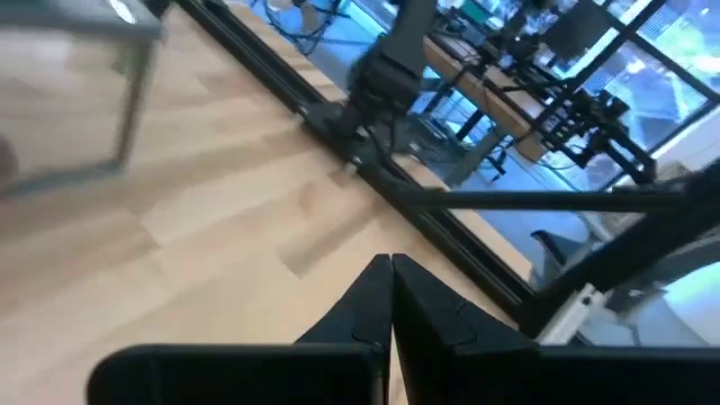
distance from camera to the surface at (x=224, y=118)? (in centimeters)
Around 44.4 centimeters.

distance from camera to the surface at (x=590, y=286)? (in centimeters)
Around 41.1 centimeters.

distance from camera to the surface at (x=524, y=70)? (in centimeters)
Around 189.7 centimeters.

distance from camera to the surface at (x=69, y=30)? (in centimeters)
Around 20.0 centimeters.

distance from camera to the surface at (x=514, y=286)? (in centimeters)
Around 50.0 centimeters.

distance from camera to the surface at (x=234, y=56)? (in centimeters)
Around 56.5 centimeters.

